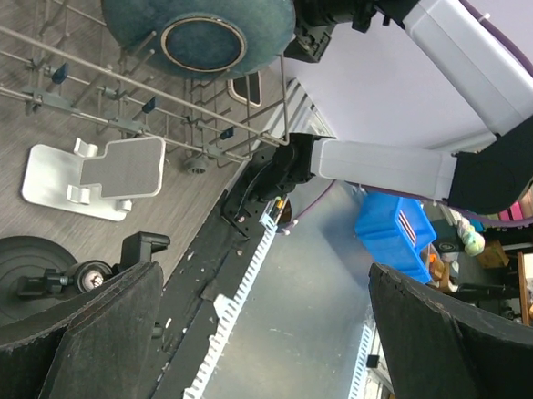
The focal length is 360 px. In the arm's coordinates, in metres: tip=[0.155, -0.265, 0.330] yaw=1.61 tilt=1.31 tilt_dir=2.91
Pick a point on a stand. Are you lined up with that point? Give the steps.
Stand: at (98, 178)
Going straight down, the gripper lands at: (40, 306)
Gap right in the image: about 0.014 m
Gap up in the image: about 0.127 m
Image right, in the arm's axes = (cos(yaw), sin(yaw)) = (cos(1.61), sin(1.61)) = (-0.039, 0.999)
Image up, in the arm's axes = (-sin(yaw), cos(yaw)) = (-0.999, -0.039)
Move = gap right * image right + gap up * image up = 0.014 * (-0.039, 0.999) + 0.127 * (-0.999, -0.039) = (-0.127, 0.009) m
Target = tip + move = (0.155, -0.265) + (-0.127, 0.009) = (0.028, -0.256) m
Distance to move = sqrt((-0.127)^2 + 0.009^2) = 0.127 m
Lined up (within 0.02 m)? 0.127 >= 0.02, so no
